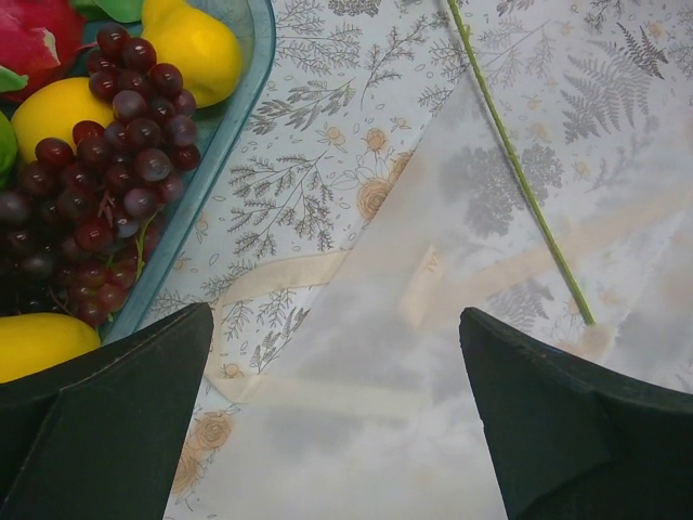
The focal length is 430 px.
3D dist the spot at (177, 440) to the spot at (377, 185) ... 29.7 centimetres
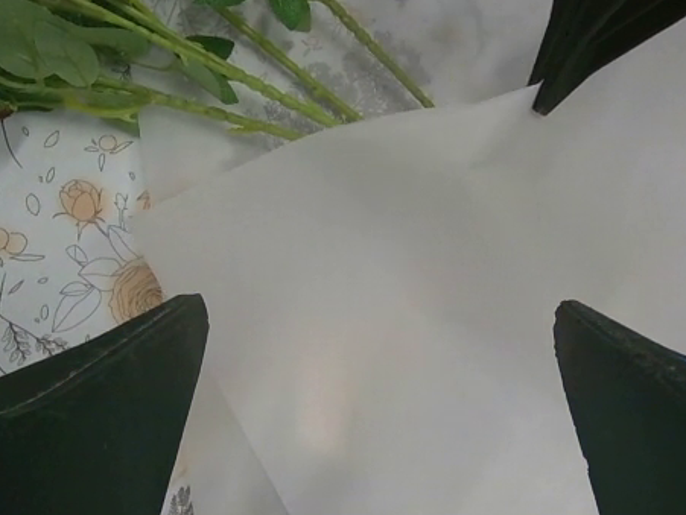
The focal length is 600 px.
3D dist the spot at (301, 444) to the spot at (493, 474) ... 11.0 centimetres
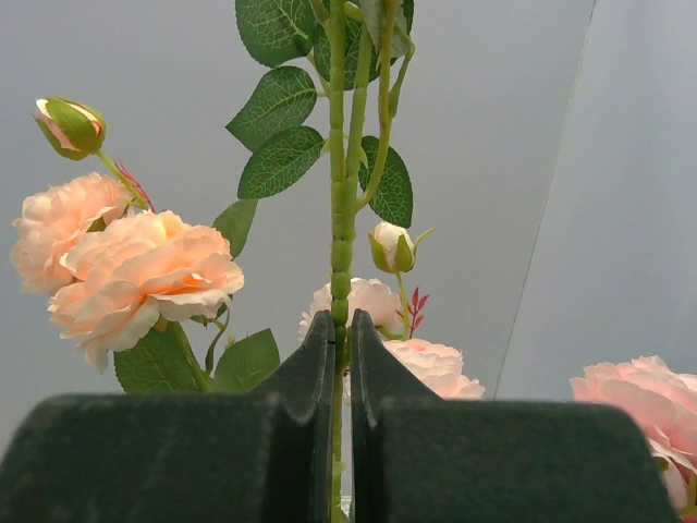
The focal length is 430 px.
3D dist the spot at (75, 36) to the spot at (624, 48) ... 61.5 centimetres
